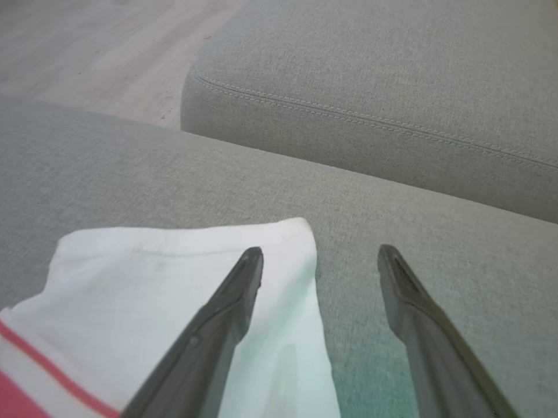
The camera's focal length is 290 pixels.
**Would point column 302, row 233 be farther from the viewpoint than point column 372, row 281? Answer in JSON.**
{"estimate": true}

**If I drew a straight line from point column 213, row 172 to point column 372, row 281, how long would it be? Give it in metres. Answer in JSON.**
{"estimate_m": 0.135}

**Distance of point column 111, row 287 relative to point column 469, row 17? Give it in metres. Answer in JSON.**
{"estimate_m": 0.528}

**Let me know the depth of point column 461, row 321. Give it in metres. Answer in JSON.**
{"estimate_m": 0.129}

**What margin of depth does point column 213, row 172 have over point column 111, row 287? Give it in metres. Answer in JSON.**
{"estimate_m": 0.069}

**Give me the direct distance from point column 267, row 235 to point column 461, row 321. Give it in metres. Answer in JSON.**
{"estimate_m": 0.114}

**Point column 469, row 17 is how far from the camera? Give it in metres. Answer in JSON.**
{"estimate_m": 0.388}

